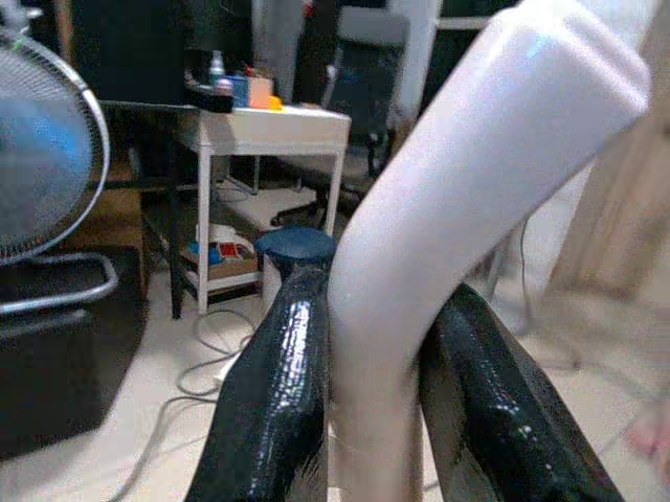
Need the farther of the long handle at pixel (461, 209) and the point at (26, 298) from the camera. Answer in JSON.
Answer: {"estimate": "point at (26, 298)"}
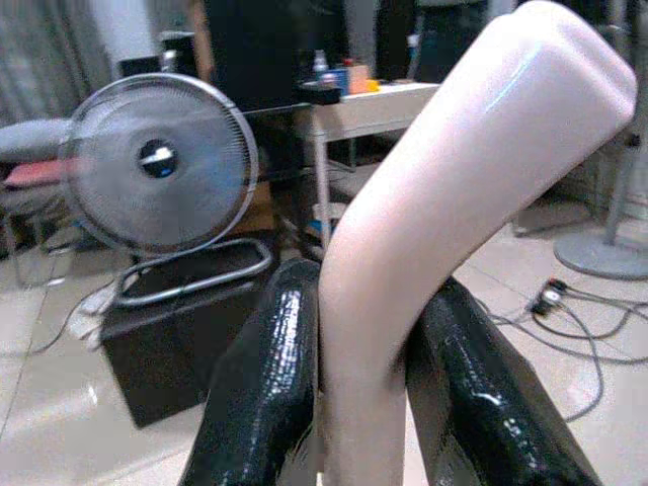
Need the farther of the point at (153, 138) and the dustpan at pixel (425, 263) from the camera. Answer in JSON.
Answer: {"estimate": "point at (153, 138)"}
